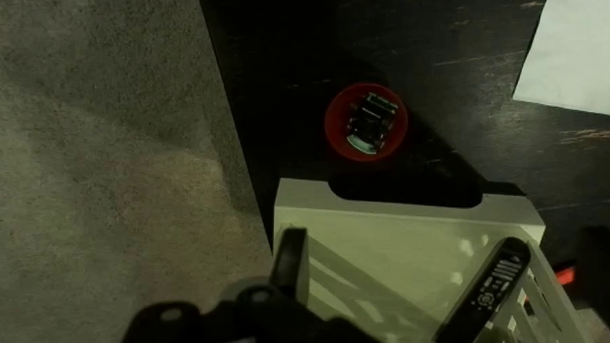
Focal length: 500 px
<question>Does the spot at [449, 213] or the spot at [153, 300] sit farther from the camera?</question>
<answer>the spot at [153, 300]</answer>
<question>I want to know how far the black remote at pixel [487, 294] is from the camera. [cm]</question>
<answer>77.9 cm</answer>
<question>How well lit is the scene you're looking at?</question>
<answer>It's rather dim, with dark shadows over much of the scene.</answer>
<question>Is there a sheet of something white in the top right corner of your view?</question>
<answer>Yes, there is.</answer>
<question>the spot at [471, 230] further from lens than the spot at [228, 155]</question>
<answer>nope</answer>
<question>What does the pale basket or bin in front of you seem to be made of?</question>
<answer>Plastic</answer>
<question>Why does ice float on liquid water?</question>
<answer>Ice is less dense than liquid water because water expands as it freezes.</answer>
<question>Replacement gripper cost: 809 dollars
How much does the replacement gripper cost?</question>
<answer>809 dollars</answer>
